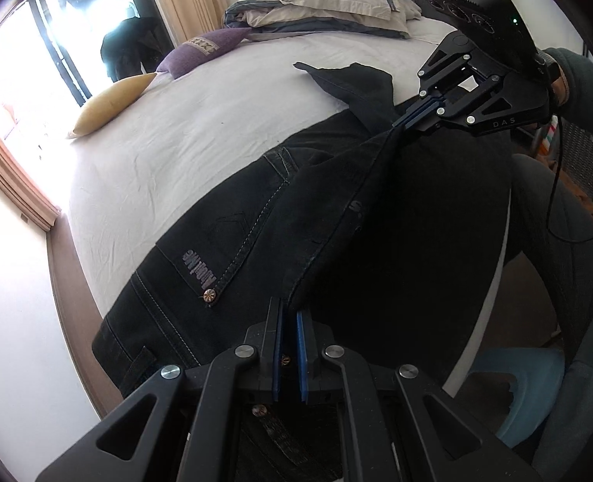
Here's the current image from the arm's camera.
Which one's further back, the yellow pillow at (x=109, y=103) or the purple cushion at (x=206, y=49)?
The purple cushion.

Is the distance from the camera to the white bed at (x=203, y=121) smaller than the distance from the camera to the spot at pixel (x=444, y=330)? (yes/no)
No.

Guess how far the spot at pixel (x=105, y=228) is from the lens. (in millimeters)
Around 282 mm.

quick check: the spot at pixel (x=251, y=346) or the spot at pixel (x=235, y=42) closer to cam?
The spot at pixel (x=251, y=346).

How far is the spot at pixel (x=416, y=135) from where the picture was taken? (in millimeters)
Around 159 mm.

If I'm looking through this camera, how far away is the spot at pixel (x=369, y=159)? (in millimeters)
Around 136 mm.

